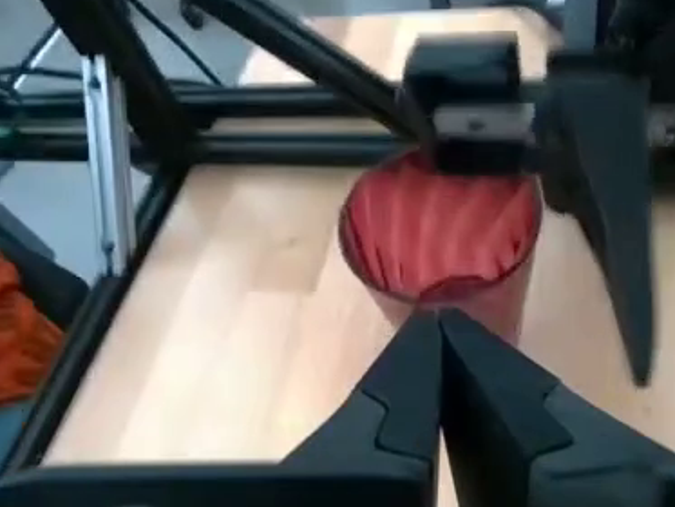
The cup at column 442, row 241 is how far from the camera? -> 0.278 m.
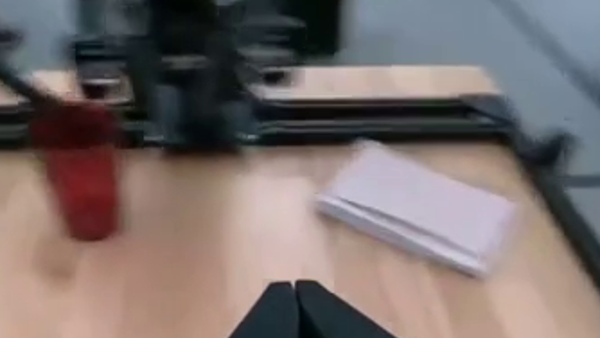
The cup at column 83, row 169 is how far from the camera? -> 0.515 m.
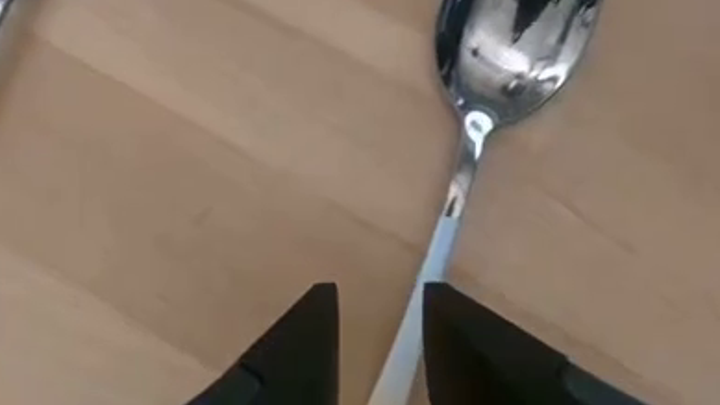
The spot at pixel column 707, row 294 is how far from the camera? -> 0.140 m.
